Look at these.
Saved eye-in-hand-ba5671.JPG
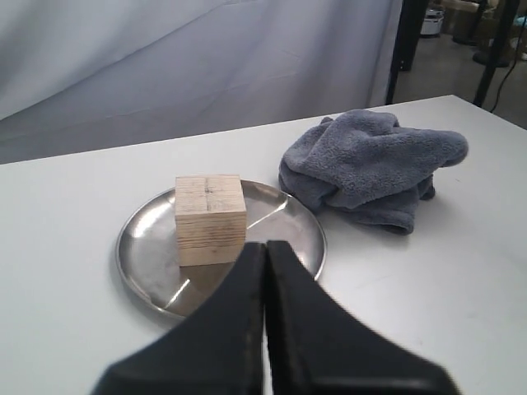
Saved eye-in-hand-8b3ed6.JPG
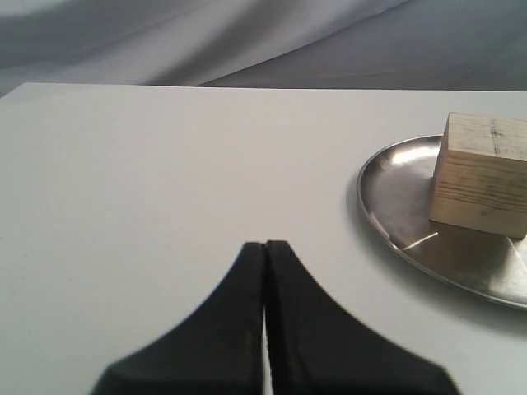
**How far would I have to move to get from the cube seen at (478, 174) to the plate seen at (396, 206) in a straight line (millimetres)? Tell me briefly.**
My estimate is 83 mm.

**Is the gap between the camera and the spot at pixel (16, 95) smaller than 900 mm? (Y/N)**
Y

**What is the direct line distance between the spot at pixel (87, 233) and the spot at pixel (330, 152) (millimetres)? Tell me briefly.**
About 290 mm, straight-line.

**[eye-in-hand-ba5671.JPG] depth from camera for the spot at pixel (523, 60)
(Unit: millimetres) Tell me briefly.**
It's about 4139 mm away.

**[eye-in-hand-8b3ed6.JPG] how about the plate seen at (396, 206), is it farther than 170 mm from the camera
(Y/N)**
Y

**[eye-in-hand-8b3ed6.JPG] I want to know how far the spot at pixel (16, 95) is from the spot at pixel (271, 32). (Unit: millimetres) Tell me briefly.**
It's about 623 mm.

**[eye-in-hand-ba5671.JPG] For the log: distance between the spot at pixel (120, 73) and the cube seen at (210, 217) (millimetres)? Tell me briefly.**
About 796 mm apart.

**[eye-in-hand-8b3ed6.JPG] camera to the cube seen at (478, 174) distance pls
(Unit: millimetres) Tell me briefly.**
It's about 352 mm away.

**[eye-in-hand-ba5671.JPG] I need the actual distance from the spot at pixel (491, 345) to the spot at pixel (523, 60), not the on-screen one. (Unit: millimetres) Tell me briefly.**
Straight line: 4634 mm.

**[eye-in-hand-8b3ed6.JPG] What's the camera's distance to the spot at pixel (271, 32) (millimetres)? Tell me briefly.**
About 1063 mm from the camera.

